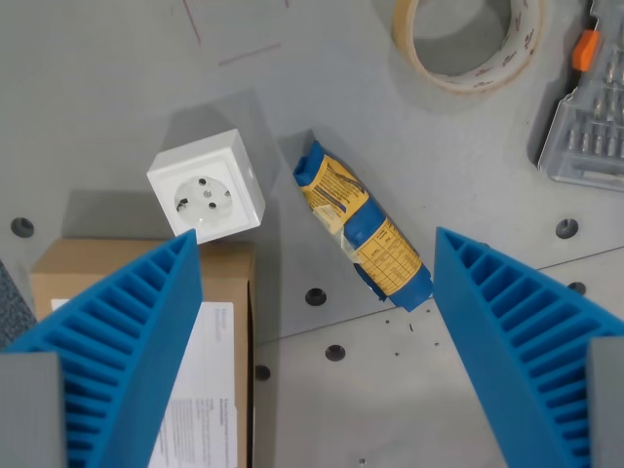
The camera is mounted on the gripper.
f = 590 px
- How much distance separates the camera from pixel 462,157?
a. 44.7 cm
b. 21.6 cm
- a. 44.7 cm
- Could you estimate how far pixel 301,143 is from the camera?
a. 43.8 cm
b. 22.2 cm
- a. 43.8 cm
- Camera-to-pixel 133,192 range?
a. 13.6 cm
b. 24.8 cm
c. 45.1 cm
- c. 45.1 cm
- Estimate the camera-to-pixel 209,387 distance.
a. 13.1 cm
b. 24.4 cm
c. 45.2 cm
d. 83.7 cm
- c. 45.2 cm
